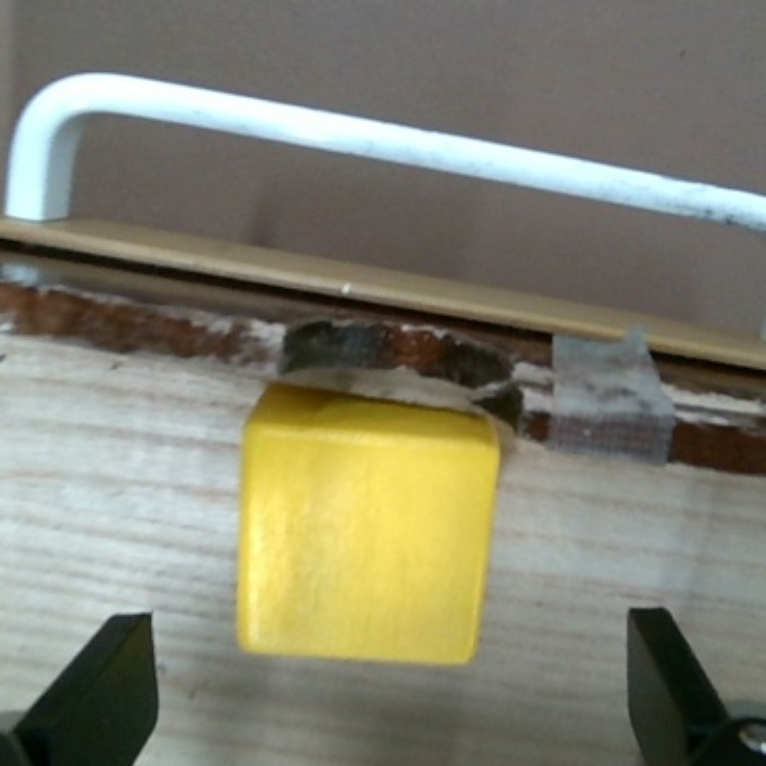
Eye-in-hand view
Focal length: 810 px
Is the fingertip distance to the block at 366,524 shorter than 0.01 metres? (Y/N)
N
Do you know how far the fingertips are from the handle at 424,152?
I estimate 9.5 centimetres.
